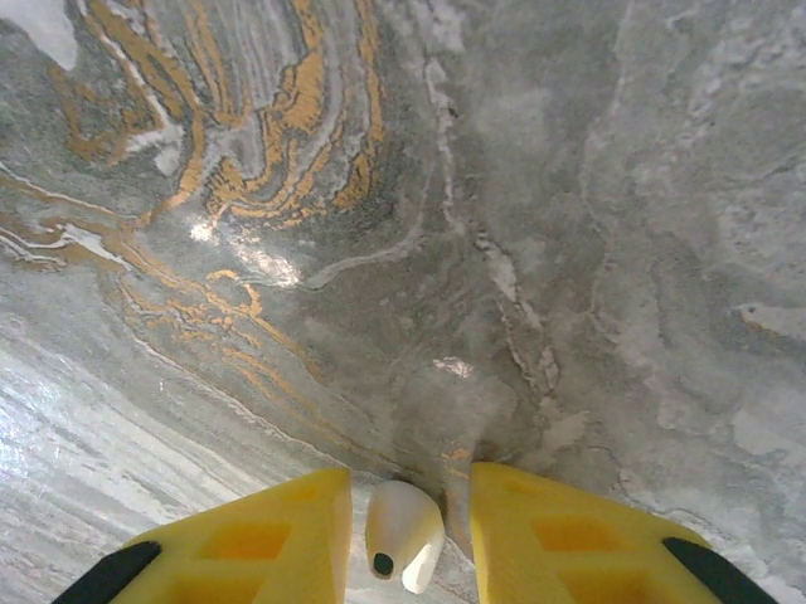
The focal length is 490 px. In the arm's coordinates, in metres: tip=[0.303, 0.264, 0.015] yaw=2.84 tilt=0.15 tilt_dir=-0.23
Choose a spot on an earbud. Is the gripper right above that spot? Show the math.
Earbud: at (403, 535)
Where the gripper would land: (410, 488)
Offset right in the picture ≈ 0.000 m
Offset up in the picture ≈ -0.002 m
Picture right, in the arm's axes = (cos(yaw), sin(yaw)) = (cos(2.84), sin(2.84)) = (-0.955, 0.297)
Picture up, in the arm's axes = (-sin(yaw), cos(yaw)) = (-0.297, -0.955)
Move = offset right × picture right + offset up × picture up = 0.000 × (-0.955, 0.297) + (-0.002) × (-0.297, -0.955) = (0.001, 0.002) m
Target = tip + move = (0.303, 0.264) + (0.001, 0.002) = (0.304, 0.266) m
Length of the move = √(0.001² + 0.002²) = 0.002 m
Lined up (within 0.02 m)? 0.002 < 0.02, so yes
